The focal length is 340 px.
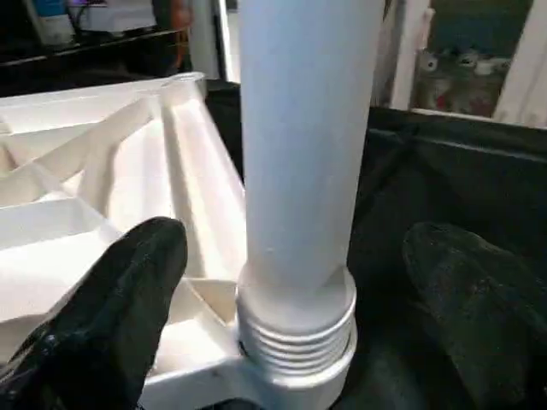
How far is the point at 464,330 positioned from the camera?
82mm

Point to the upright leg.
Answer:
(303, 137)

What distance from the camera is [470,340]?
0.081 metres

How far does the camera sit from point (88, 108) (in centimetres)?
40.7
